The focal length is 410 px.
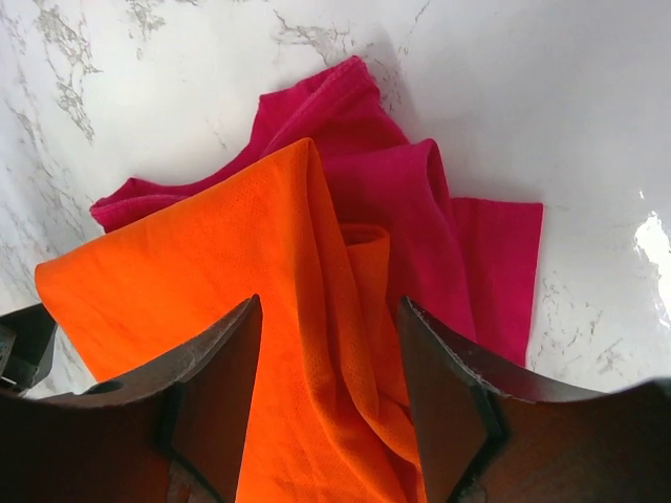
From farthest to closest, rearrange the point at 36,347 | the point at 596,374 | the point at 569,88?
1. the point at 36,347
2. the point at 596,374
3. the point at 569,88

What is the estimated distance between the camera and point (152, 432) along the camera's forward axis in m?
0.06

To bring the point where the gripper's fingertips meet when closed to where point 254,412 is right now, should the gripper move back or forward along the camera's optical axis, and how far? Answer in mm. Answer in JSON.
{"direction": "forward", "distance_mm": 47}

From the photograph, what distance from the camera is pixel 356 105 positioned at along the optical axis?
16.1cm

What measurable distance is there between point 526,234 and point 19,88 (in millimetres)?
392

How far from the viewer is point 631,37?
4.93 inches

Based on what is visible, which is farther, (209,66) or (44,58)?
(44,58)

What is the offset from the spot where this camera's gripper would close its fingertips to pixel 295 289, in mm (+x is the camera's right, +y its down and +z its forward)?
(-12, -7, 4)

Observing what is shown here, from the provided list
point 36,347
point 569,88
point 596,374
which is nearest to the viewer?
point 569,88

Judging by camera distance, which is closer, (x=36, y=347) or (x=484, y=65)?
(x=484, y=65)

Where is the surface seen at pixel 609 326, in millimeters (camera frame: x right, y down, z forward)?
(103, 28, 151)

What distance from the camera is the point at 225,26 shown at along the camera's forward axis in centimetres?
20.5

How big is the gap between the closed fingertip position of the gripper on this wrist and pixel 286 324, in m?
0.03

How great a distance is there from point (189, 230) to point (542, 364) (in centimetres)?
16.1

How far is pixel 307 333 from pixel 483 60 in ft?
0.39

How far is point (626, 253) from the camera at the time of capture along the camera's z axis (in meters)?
0.14

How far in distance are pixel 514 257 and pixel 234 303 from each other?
0.391 feet

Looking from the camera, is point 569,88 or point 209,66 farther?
point 209,66

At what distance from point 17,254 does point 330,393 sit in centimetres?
43.7

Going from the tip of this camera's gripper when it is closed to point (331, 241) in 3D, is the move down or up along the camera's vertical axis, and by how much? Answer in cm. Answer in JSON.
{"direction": "up", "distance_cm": 2.5}

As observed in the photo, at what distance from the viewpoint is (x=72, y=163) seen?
0.32 meters

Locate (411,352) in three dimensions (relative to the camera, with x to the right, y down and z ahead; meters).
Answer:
(0.024, 0.031, 0.125)

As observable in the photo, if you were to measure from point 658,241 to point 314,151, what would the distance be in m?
0.12

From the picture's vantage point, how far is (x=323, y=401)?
0.15 metres

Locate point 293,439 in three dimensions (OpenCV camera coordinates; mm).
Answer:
(-18, 86, 187)

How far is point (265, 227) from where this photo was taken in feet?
0.52

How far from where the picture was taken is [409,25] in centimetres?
15.9
